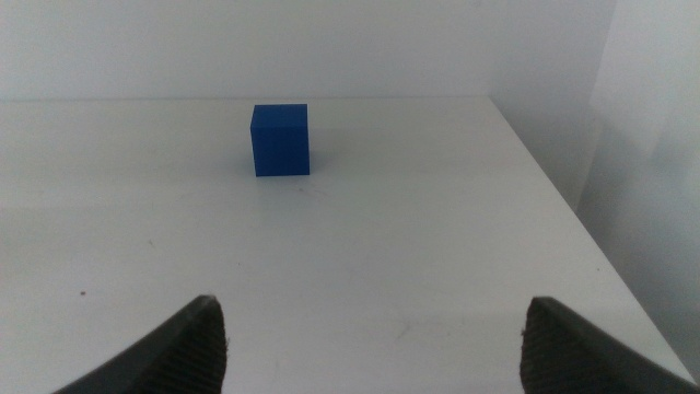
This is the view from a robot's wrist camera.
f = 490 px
Does the direction the gripper faces take it within 3 centimetres of the blue cube? Return JSON.
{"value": false}

